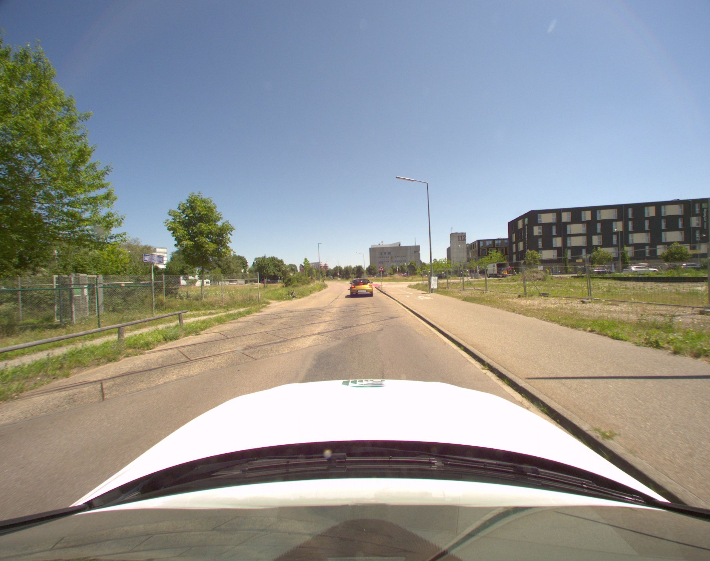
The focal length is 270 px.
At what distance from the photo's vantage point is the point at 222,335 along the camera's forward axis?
25.2ft

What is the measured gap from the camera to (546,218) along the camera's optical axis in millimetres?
65328

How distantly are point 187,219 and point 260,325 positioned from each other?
37.1 feet

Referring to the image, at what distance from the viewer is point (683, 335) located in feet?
16.6

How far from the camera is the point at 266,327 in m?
8.55

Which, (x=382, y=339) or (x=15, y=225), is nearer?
(x=382, y=339)

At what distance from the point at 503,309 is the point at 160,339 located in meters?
11.2

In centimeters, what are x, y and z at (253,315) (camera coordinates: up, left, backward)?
(-159, 469, -1168)

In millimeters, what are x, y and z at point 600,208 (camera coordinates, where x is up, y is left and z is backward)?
(16626, -57251, -63211)

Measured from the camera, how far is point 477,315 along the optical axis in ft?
29.5

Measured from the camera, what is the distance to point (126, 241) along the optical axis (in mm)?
10131

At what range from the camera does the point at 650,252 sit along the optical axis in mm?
61787

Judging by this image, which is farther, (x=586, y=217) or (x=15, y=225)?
(x=586, y=217)

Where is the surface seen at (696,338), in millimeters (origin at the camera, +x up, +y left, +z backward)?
(-1094, -6296, -4976)

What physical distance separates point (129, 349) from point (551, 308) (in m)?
12.9

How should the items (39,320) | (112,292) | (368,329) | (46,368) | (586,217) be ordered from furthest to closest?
(586,217) > (112,292) > (39,320) > (368,329) > (46,368)

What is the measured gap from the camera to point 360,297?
2029 cm

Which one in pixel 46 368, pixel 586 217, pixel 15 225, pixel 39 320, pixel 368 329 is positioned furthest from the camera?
pixel 586 217

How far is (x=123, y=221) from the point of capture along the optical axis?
32.7ft

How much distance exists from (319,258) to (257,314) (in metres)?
38.1

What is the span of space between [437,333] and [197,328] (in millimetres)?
7281

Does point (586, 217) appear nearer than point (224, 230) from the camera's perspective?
No

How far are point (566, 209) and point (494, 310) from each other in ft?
239
